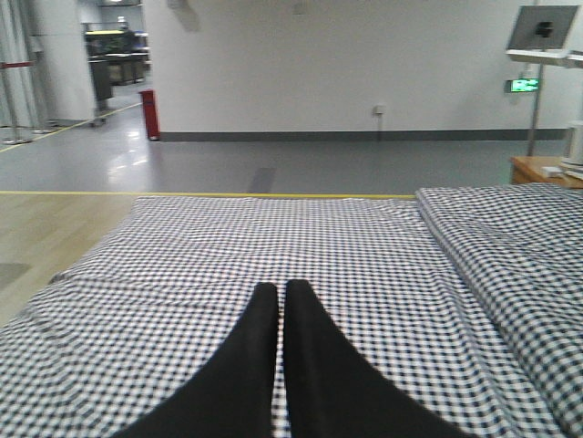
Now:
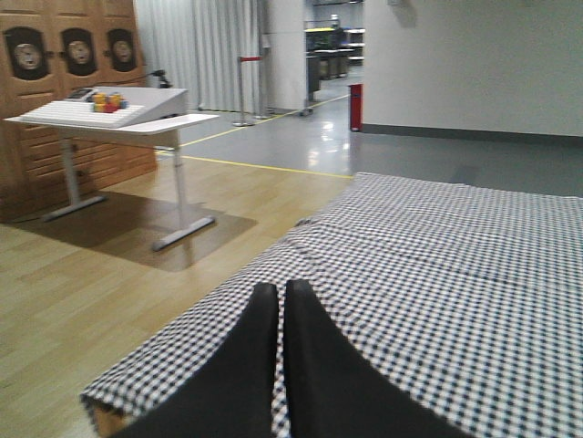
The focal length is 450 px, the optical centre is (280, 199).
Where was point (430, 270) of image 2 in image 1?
[210, 319]
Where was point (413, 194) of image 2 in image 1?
[198, 217]
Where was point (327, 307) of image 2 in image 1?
[66, 418]
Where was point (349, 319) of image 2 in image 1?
[95, 432]
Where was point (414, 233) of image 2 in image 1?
[196, 269]
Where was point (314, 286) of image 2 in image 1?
[53, 386]
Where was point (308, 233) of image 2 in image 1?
[59, 295]
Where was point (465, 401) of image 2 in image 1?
out of view
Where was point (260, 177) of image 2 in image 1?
[38, 206]
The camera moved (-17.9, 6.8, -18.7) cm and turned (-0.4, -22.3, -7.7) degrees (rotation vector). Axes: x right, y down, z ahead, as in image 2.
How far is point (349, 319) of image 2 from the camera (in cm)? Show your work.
Match in image 1: (95, 432)
Lens distortion: small
Without the rotation = (95, 432) rotated by (0.4, 22.3, 7.7) degrees = (253, 395)
Shift in x = 253 - 349 = -96 px
Pixels from centre = 253 - 280 = -27 px
Depth = (focal length * move right - pixels from centre * move ahead) / shift = (450 * (-17.9) - (-27) * (-18.7)) / (-96) = (-8055 - 504.9) / (-96) = -8559.9 / (-96) = 89.2 cm
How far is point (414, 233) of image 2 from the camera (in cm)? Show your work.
Match in image 1: (196, 269)
Lens distortion: small
Without the rotation = (196, 269) rotated by (0.4, 22.3, 7.7) degrees = (364, 266)
Shift in x = 364 - 414 = -50 px
Pixels from centre = 364 - 280 = 84 px
Depth = (focal length * move right - pixels from centre * move ahead) / shift = (450 * (-17.9) - 84 * (-18.7)) / (-50) = (-8055 - (-1570.8)) / (-50) = -6484.2 / (-50) = 129.7 cm
